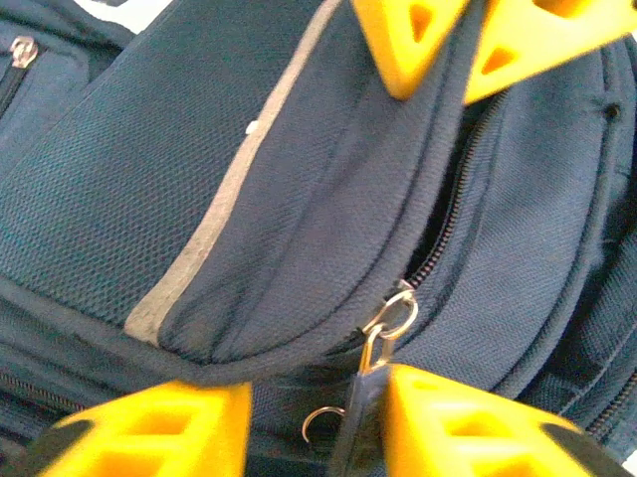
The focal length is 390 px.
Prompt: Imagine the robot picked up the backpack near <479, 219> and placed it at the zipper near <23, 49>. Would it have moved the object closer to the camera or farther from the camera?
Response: farther

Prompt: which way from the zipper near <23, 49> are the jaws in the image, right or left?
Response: right

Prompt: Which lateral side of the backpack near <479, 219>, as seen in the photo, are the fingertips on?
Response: left

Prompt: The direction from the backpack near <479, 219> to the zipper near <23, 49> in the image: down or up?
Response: up

